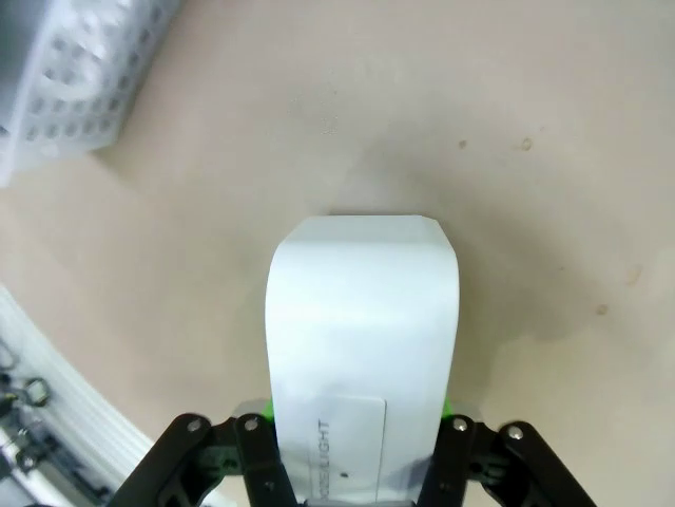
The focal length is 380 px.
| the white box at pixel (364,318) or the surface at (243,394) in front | The white box at pixel (364,318). |
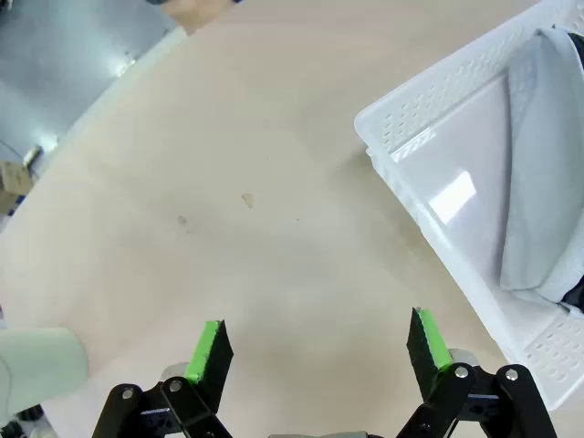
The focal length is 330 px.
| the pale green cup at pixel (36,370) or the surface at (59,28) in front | The pale green cup at pixel (36,370). |
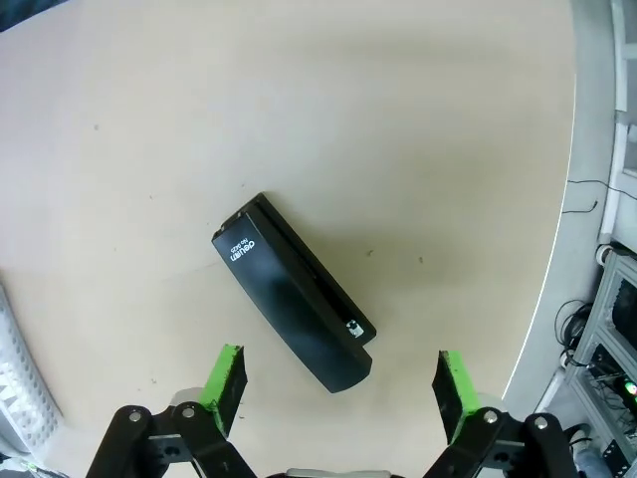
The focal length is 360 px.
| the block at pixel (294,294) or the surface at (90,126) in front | The block at pixel (294,294). |
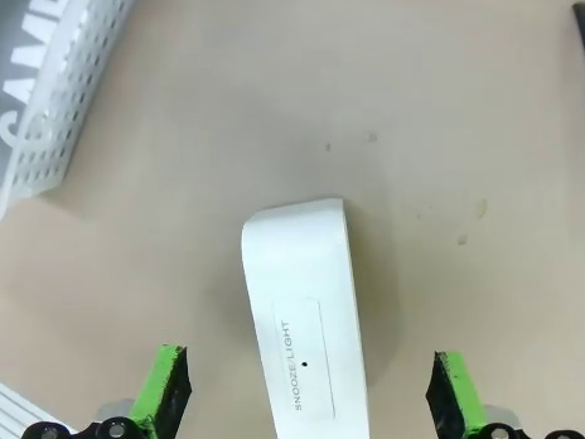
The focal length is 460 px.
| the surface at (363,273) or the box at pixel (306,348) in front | The box at pixel (306,348). |
